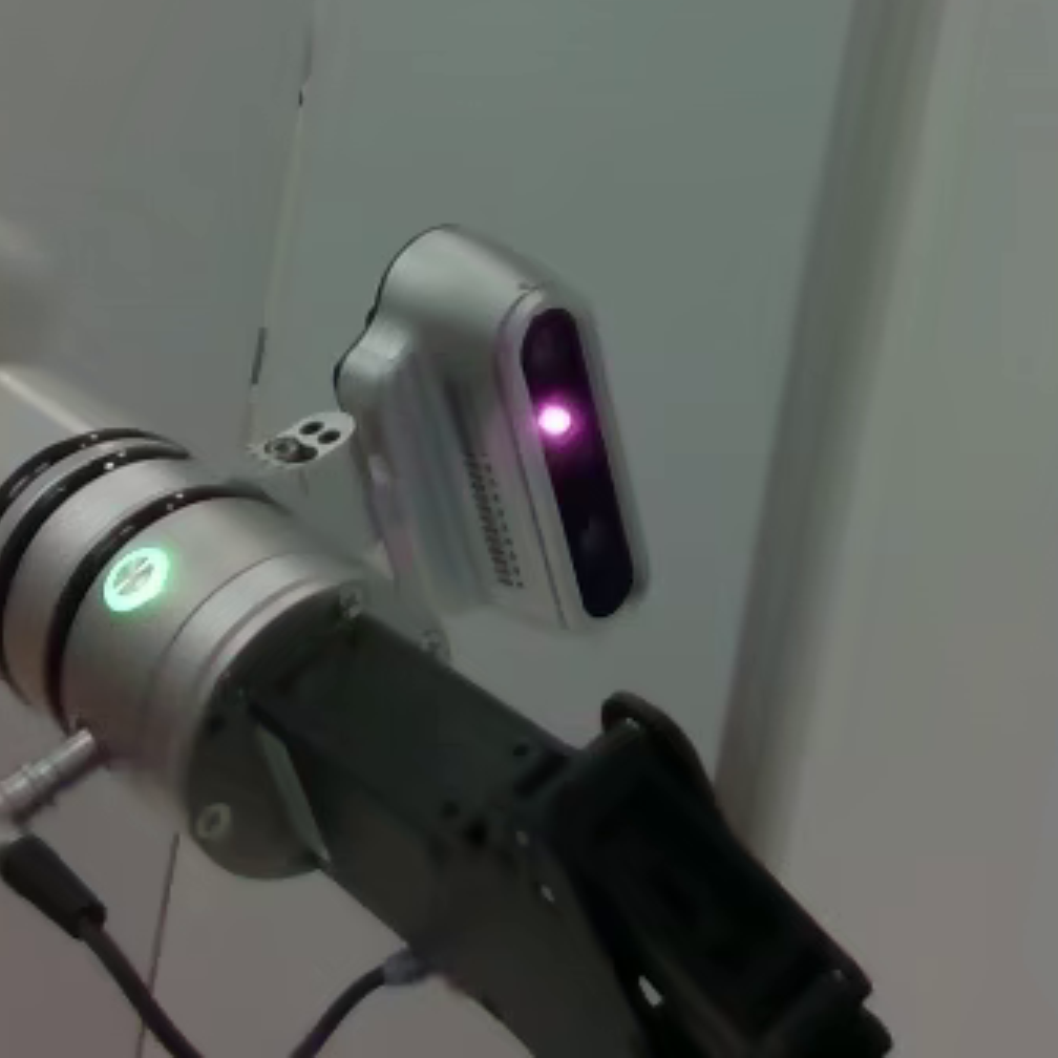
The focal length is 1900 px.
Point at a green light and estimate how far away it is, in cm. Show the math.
Location: (133, 577)
Endpoints: (108, 606), (166, 548)
Apparent size = sqrt((166 - 108)^2 + (606 - 548)^2) = 82 px
True size: about 1.5 cm
Distance = focal length * true size / apparent size = 1900 * 1.5 / 82 = 34.8 cm
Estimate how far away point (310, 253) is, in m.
1.46
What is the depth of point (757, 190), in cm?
139.1
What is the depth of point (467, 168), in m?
1.43
